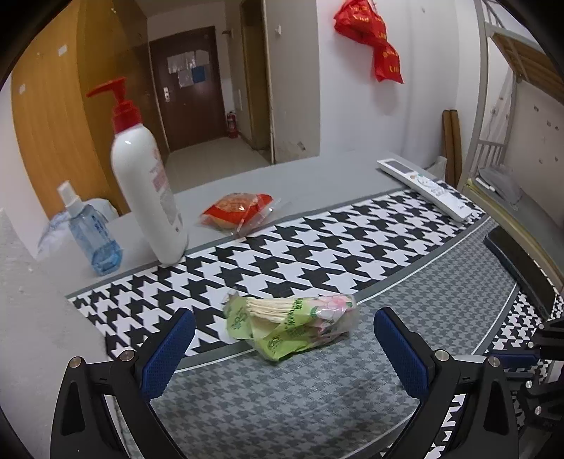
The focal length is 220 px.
How far is the spot at (410, 156) beyond the spot at (195, 219) as seen from the camera?
A) 68.0 in
B) 96.3 in
C) 48.0 in
Answer:
C
The spot at (398, 288) or the spot at (261, 258), farther from camera?
A) the spot at (261, 258)
B) the spot at (398, 288)
Answer:
A
Can you tell me which is farther away, the spot at (188, 383) or the spot at (441, 137)?
A) the spot at (188, 383)
B) the spot at (441, 137)
Answer:
B
If you measured straight from the spot at (410, 156) to the spot at (441, 137) with a ruler, what would you get?
A) 54.7 in
B) 20.5 in
C) 33.5 in
D) 89.2 in
Answer:
B
Distance of the spot at (213, 388) from the lens?
A) 0.6 in
B) 4.9 in
C) 2.4 in
D) 1.2 in
Answer:
B
how far is it the spot at (261, 258) to the spot at (398, 288)
A) 3.4 in
B) 8.5 in
C) 5.4 in
Answer:
C
